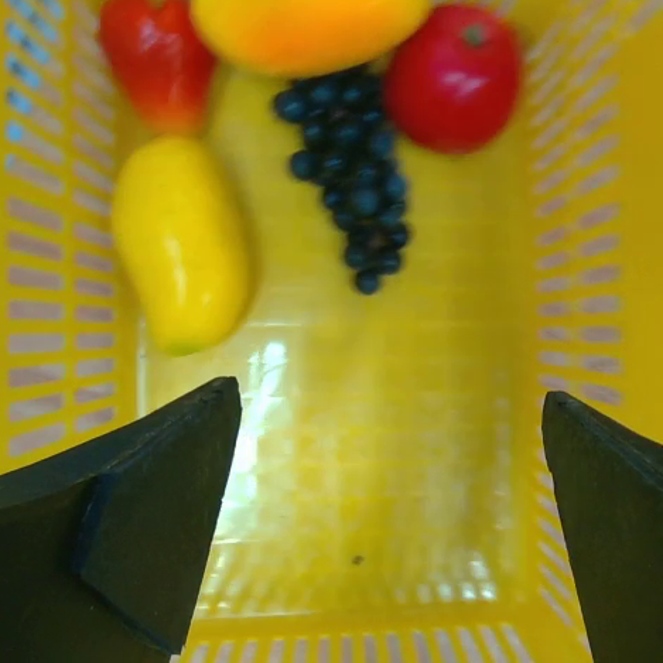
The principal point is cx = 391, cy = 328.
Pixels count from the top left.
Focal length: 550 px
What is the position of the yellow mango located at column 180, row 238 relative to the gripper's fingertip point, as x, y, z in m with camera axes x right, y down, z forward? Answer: [-0.111, -0.066, 0.142]
